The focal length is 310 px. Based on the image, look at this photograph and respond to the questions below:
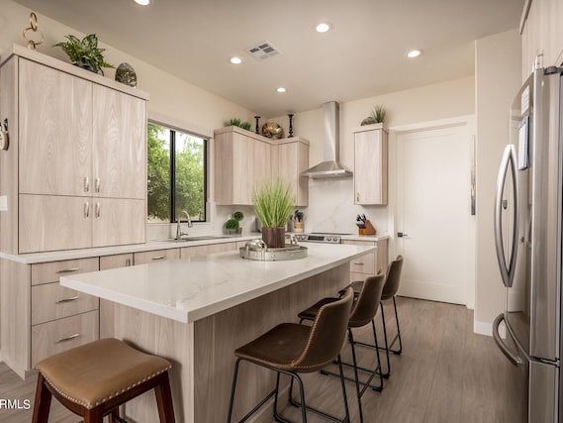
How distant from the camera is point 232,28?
112 inches

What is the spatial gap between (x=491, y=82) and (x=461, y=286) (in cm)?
244

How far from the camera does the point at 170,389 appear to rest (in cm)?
125

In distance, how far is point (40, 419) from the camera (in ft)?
3.97

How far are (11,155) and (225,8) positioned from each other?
1959 millimetres

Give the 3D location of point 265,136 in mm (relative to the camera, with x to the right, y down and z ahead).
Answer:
(-265, -1241, 5184)

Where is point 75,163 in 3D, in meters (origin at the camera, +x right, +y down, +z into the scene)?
(-1.67, -0.39, 2.52)

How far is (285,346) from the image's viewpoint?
1.41 metres

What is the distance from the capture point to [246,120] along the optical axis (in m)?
5.12

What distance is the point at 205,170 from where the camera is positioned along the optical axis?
448 cm

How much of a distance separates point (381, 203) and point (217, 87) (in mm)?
2705

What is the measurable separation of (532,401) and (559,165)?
3.33 ft

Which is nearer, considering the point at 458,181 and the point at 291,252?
the point at 291,252

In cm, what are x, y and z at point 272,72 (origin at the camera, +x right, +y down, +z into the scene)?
(-11, -165, 374)

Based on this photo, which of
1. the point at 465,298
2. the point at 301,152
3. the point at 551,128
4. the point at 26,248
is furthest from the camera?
the point at 301,152

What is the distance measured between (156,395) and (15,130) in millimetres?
2153

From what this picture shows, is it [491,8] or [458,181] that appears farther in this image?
[458,181]

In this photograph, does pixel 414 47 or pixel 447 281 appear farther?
pixel 447 281

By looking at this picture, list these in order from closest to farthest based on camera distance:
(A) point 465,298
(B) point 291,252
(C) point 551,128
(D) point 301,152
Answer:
(C) point 551,128 < (B) point 291,252 < (A) point 465,298 < (D) point 301,152

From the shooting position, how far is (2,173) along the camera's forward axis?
7.67 feet

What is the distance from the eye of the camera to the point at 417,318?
3.54 meters

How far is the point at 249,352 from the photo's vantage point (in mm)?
1334

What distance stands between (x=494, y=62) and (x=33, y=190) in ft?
13.4
